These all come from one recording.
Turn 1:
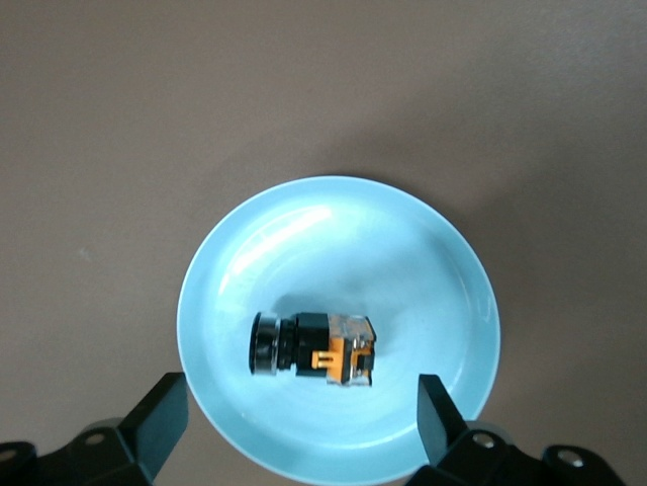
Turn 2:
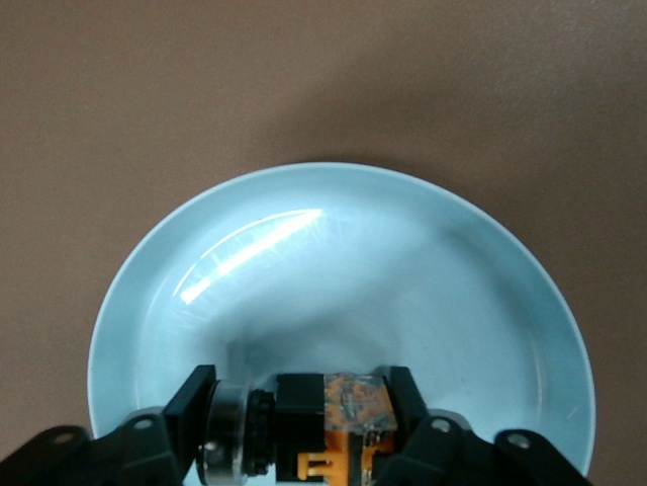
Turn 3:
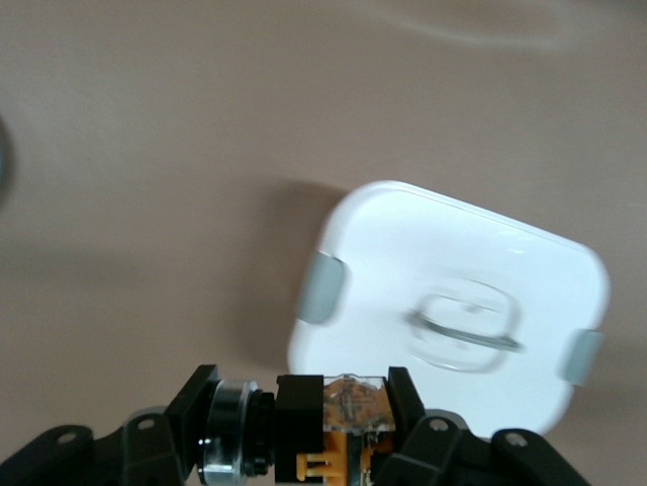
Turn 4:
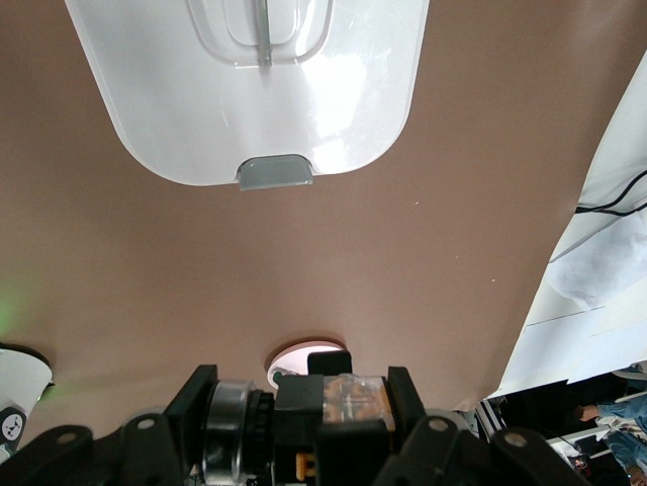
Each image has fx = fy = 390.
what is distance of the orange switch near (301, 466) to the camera Roughly 120mm from the viewpoint.
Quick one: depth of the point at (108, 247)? Its depth is about 553mm.
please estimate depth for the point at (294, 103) 307mm or so.
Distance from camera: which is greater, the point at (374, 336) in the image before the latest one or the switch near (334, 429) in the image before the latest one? That's the point at (374, 336) in the image before the latest one.
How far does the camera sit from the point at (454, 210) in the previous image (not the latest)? I'd estimate 381mm.
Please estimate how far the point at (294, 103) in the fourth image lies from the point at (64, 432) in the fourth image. It comes to 264mm.
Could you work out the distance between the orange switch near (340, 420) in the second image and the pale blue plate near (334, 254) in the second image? ~56mm
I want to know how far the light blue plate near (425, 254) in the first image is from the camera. That's 223mm.
